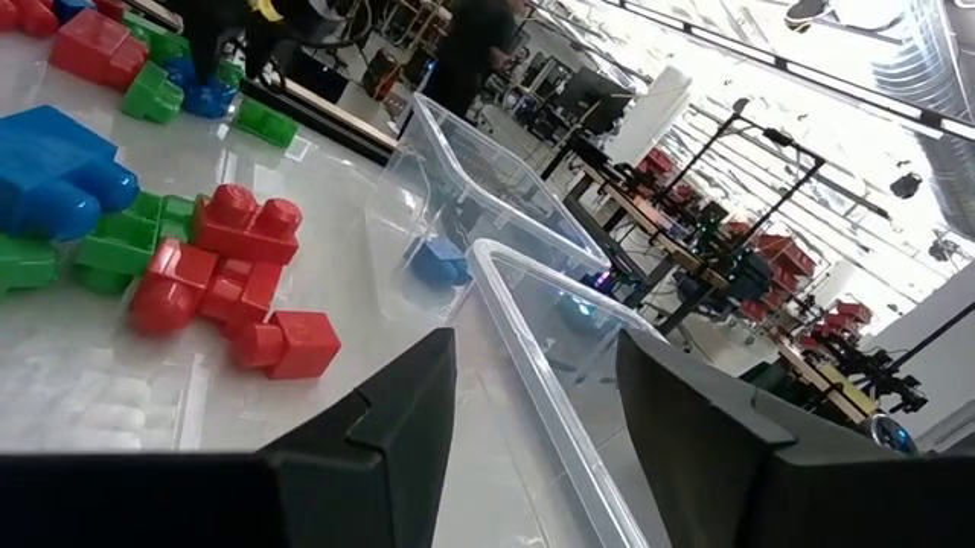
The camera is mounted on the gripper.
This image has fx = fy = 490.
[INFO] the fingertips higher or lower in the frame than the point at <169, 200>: lower
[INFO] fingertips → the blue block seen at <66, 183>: 26.3 centimetres
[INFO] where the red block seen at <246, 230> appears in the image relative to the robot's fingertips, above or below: above
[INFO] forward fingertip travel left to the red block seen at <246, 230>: 22.1 centimetres
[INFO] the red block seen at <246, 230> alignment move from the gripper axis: left: 17.0 centimetres, down: 3.2 centimetres
